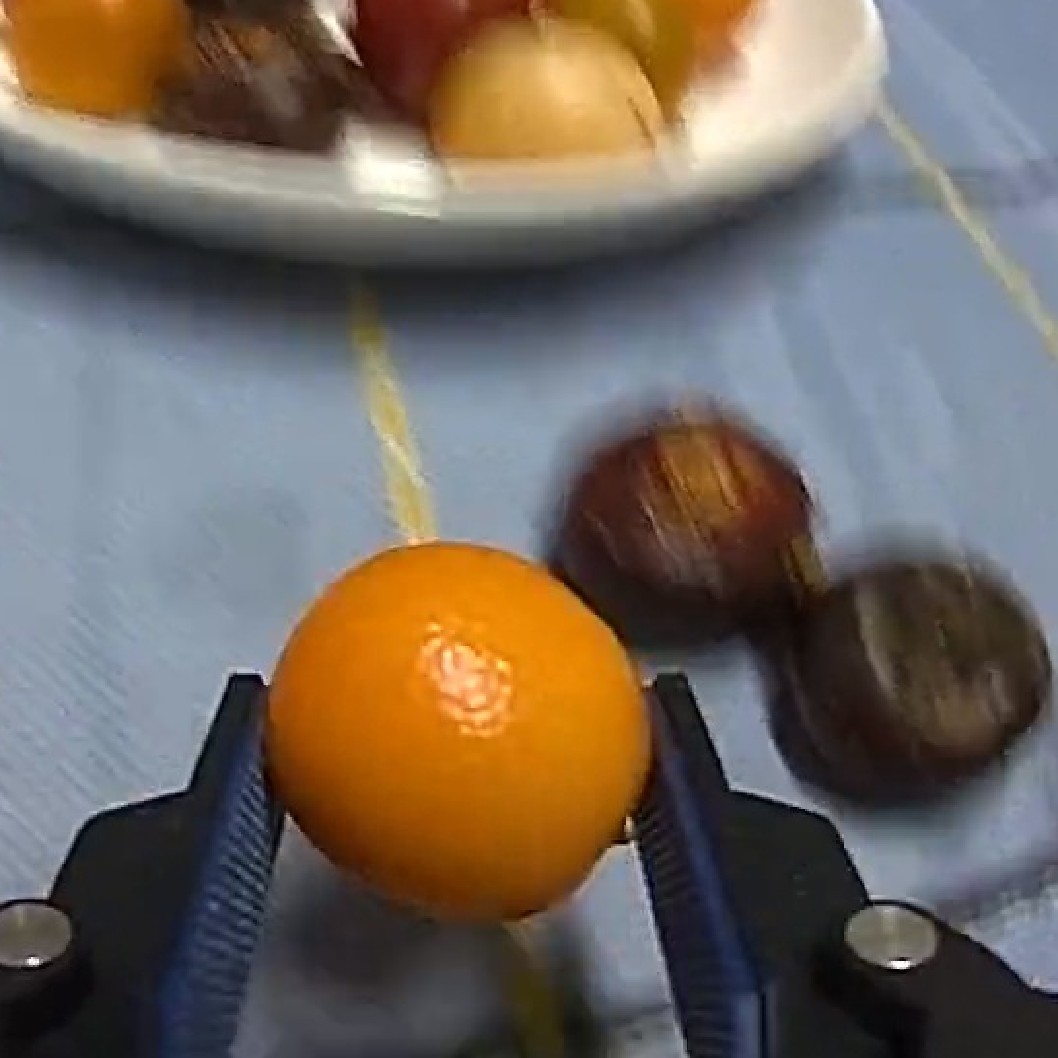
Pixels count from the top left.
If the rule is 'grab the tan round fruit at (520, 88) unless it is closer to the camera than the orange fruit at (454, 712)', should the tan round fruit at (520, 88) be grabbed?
Yes
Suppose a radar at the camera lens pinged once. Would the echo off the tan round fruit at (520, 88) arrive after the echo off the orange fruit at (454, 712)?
Yes
